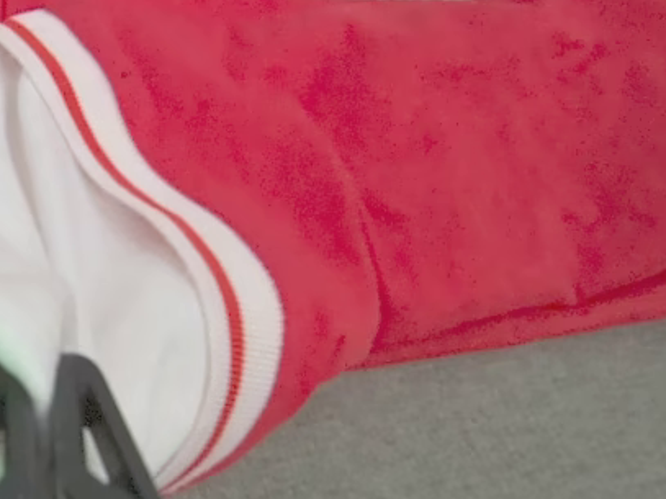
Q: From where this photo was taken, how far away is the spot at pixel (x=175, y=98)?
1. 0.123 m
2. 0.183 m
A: 2
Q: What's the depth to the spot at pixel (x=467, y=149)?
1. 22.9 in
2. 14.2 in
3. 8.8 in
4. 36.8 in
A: 3
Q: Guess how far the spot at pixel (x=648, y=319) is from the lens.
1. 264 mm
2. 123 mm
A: 1
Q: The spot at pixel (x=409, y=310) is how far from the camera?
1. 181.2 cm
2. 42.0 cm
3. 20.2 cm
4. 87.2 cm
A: 3
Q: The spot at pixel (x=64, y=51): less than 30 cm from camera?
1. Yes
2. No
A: 1
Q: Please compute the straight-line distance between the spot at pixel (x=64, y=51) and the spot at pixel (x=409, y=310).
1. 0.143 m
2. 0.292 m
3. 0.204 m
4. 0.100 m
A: 4
